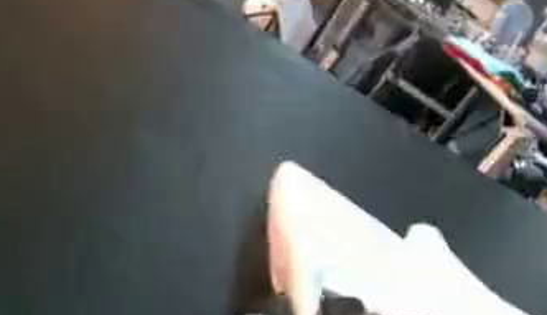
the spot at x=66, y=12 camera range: 37 centimetres.
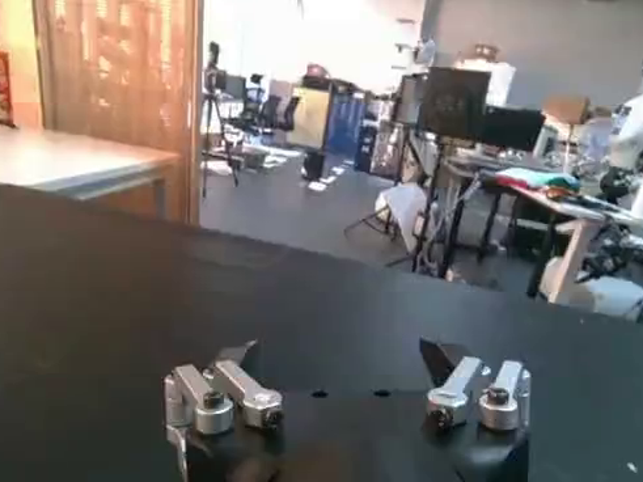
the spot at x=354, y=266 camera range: 64 centimetres.
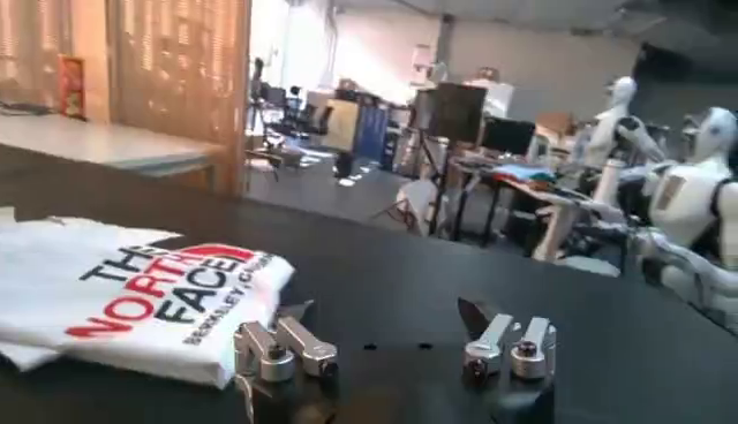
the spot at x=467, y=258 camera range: 66 centimetres.
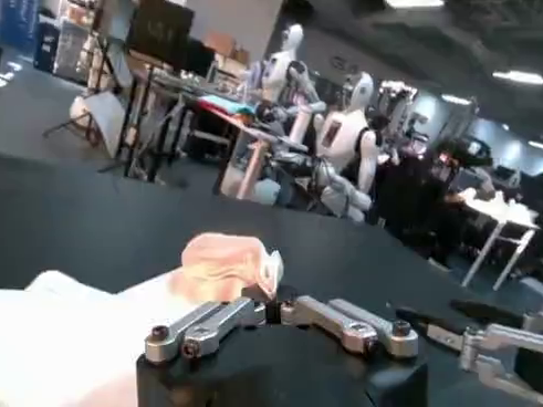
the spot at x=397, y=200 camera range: 280 centimetres.
